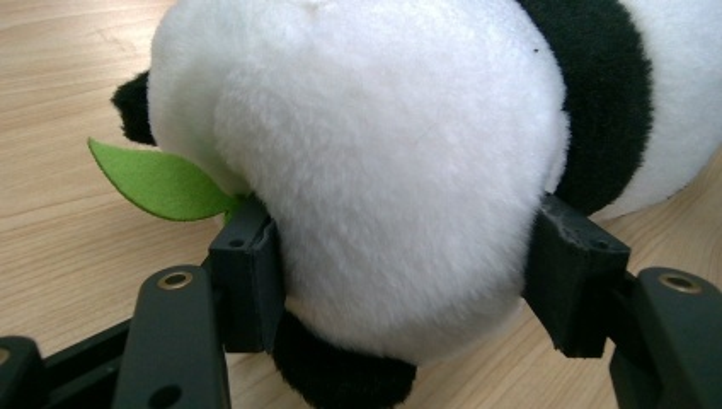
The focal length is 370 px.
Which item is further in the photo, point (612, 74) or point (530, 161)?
point (612, 74)

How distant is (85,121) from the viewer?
177 millimetres

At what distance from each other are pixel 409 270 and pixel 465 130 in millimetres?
37

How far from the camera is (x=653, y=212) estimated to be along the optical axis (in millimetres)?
231

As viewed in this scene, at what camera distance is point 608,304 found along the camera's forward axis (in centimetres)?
7.1

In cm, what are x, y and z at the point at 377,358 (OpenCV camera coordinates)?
(0.4, 3.6, 8.7)

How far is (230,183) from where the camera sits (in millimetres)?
101

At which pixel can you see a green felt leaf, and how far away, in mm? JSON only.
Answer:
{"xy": [159, 181], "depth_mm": 120}

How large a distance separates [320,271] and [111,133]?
0.489ft

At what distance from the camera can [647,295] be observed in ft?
0.20

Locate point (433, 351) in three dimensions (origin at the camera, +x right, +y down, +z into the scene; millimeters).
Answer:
(17, 34, 85)

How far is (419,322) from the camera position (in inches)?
3.18

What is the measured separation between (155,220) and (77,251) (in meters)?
0.03

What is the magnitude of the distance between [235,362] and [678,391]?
12.2cm

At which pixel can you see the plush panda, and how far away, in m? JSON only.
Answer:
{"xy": [383, 171], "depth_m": 0.087}

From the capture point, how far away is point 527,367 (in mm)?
152

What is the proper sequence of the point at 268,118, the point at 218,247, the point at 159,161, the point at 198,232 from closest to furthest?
the point at 218,247 → the point at 268,118 → the point at 159,161 → the point at 198,232

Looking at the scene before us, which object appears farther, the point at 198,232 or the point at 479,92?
the point at 198,232

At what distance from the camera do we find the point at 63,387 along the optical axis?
0.06 m
